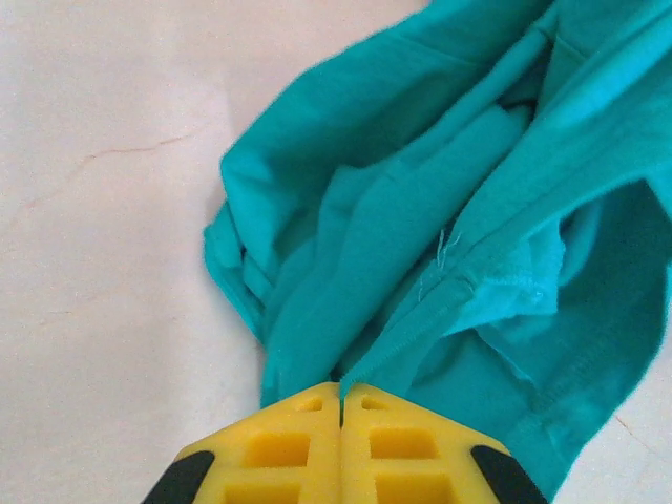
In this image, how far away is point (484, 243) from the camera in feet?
0.30

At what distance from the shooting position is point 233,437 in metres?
0.07

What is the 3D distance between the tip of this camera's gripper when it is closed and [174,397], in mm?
137

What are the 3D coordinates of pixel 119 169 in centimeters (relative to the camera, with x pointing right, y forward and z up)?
(-14.1, 26.5, 5.3)

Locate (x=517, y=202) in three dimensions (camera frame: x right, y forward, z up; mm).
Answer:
(41, 93, 11)

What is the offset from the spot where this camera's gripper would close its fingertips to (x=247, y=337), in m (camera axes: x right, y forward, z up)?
(-0.051, 0.135, -0.013)

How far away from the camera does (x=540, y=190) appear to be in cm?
9.2

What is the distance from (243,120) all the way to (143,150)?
0.08m

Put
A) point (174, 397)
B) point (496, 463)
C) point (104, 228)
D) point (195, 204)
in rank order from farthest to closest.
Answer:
point (195, 204) → point (104, 228) → point (174, 397) → point (496, 463)

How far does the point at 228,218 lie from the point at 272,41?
0.26 m

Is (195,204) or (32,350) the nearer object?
(32,350)

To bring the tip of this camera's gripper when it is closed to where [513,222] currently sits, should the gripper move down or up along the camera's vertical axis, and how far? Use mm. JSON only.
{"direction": "up", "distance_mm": 41}

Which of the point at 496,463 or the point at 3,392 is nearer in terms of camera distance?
the point at 496,463

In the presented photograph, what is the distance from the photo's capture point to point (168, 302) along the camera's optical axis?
0.23 m

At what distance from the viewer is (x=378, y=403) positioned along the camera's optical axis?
8.1 cm

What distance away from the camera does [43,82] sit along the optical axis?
28.8 centimetres

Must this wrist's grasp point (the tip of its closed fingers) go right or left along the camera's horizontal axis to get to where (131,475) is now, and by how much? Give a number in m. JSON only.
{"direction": "left", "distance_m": 0.090}

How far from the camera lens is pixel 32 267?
0.21 m

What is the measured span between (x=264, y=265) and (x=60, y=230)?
11.8cm

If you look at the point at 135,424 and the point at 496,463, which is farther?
the point at 135,424

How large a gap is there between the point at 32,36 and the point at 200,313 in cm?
26.4

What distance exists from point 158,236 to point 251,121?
0.440ft

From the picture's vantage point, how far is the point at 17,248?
0.711 ft

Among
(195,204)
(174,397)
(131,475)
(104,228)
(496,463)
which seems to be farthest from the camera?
(195,204)

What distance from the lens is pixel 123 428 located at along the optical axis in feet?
0.61

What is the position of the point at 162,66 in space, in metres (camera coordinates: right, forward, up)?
(-0.143, 0.337, 0.152)

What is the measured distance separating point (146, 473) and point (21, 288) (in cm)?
11.2
